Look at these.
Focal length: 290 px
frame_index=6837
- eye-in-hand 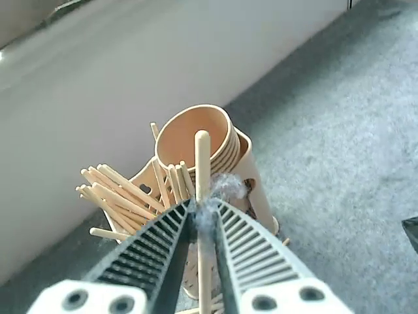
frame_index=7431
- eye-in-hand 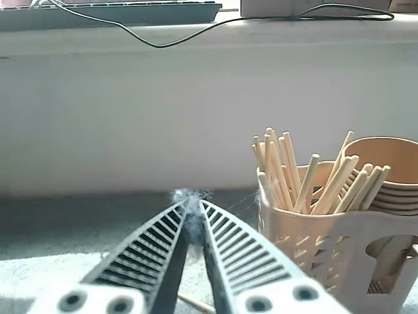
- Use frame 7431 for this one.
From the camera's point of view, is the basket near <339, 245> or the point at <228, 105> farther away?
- the point at <228, 105>
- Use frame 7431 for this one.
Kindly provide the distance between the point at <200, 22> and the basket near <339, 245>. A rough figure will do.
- 30 centimeters
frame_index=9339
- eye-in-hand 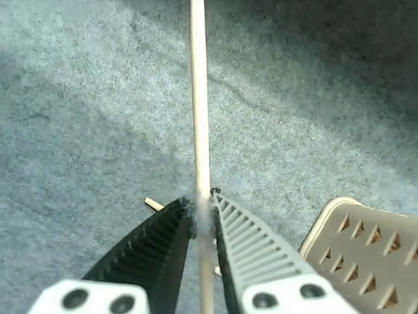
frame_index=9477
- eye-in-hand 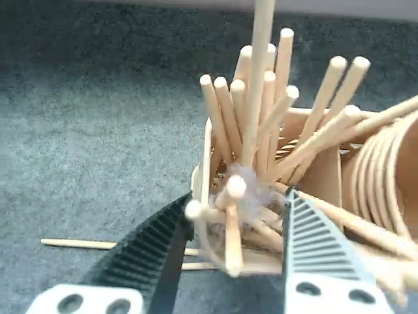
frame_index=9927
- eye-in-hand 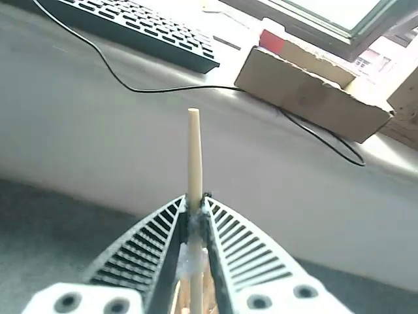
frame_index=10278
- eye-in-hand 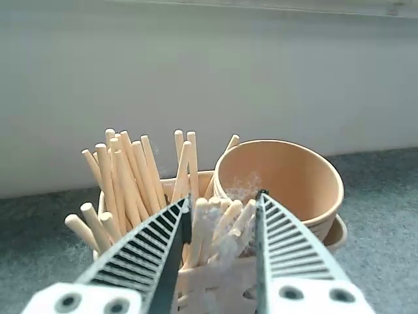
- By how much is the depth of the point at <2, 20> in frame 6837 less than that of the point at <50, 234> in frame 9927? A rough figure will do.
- 12 centimeters
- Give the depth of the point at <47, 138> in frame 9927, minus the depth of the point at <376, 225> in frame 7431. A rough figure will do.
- 20 centimeters
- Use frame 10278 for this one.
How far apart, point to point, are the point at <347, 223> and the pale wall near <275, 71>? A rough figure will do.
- 23 centimeters
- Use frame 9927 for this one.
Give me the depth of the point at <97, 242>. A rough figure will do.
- 45 centimeters
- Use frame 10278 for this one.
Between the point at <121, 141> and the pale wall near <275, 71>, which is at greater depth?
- the pale wall near <275, 71>
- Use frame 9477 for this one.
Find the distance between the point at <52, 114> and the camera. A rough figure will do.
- 29 centimeters
